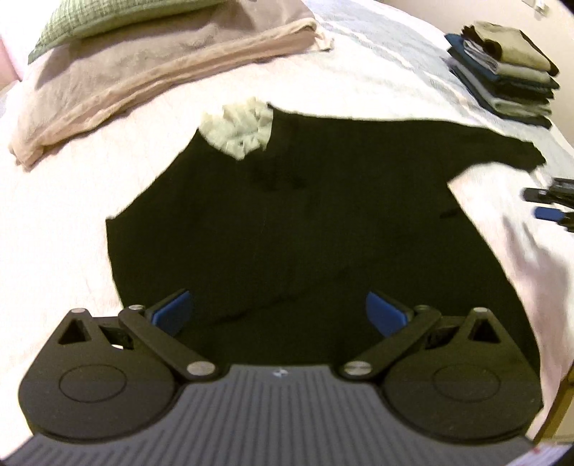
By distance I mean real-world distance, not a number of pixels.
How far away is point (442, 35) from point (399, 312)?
1.12 metres

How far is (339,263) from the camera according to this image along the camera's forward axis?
25.2cm

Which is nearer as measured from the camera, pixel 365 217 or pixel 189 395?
pixel 189 395

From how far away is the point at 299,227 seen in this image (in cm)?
27.0

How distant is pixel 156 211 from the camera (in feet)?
0.90

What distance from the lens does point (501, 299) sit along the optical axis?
235 mm

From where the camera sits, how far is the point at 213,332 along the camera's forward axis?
0.22 meters

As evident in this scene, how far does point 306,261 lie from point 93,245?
245 mm

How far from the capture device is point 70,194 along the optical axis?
286 mm

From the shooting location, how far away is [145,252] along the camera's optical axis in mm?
248

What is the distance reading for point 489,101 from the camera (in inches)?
17.53

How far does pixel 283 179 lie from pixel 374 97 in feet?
0.86

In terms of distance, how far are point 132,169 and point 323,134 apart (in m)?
0.26

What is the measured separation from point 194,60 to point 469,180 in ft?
1.61

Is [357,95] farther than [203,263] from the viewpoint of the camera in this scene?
Yes

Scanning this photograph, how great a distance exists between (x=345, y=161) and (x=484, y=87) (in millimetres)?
511

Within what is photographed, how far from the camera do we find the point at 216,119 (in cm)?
31.9

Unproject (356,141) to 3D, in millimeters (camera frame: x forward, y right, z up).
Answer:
(333, 90, 124)

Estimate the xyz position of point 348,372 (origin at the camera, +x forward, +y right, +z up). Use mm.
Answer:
(59, 15, -34)

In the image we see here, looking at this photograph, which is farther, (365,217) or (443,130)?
(443,130)

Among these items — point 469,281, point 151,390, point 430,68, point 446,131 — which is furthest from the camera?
point 430,68

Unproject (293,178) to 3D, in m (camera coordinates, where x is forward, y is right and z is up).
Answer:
(0.299, 0.006, 0.063)

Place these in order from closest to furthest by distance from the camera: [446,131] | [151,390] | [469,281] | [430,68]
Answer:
[151,390] < [469,281] < [446,131] < [430,68]
